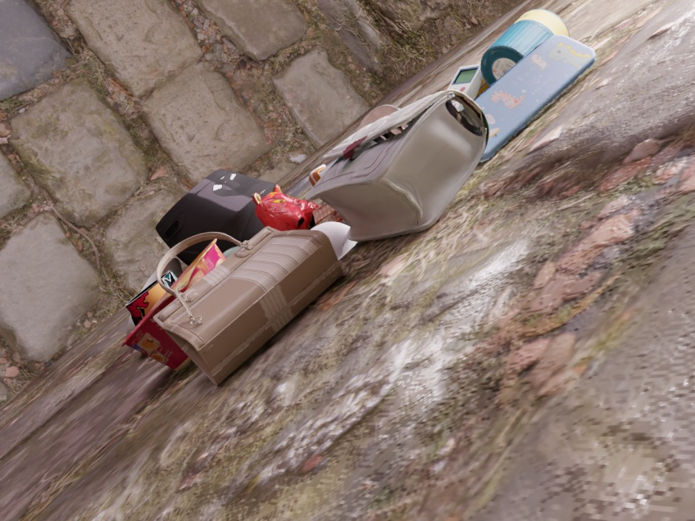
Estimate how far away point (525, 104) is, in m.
0.83
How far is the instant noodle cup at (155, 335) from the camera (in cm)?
94.7
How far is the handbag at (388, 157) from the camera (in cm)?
80.8
